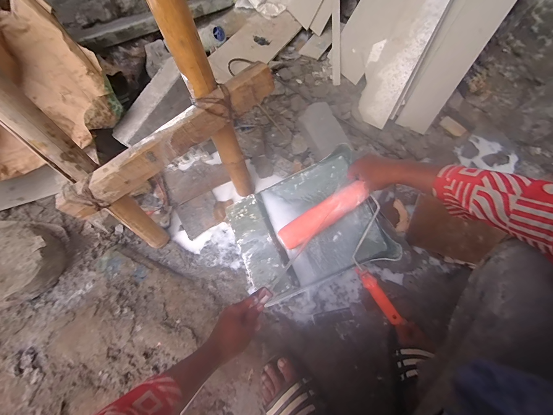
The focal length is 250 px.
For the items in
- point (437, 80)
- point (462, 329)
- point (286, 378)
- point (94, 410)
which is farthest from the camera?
point (437, 80)

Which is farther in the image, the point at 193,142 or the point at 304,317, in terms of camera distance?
the point at 304,317

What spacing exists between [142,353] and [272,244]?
399 mm

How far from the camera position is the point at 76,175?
45.5 cm

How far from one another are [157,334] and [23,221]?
516 millimetres

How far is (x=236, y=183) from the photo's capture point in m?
0.71

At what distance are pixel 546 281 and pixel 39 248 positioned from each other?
38.62 inches

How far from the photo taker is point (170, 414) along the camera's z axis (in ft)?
0.94

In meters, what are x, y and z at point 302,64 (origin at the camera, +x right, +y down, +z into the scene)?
(0.091, -0.500, 0.860)

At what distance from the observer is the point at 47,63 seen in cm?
63.6

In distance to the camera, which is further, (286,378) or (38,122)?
(286,378)

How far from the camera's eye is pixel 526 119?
30.22 inches

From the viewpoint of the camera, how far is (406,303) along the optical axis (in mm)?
667

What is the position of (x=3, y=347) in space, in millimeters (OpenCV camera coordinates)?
(-665, 340, 599)

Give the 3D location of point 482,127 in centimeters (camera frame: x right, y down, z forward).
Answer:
(70.3, -27.3, 83.9)

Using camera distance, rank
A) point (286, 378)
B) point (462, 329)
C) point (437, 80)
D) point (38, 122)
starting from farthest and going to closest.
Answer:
1. point (437, 80)
2. point (286, 378)
3. point (462, 329)
4. point (38, 122)

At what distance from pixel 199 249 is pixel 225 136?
1.116ft

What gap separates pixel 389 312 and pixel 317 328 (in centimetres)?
18.4

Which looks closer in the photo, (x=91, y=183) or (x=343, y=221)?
(x=91, y=183)

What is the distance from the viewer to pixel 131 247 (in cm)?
70.1

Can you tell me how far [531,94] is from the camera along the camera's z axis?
0.81m

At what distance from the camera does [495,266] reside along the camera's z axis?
14.20 inches

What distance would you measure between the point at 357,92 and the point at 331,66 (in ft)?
0.43
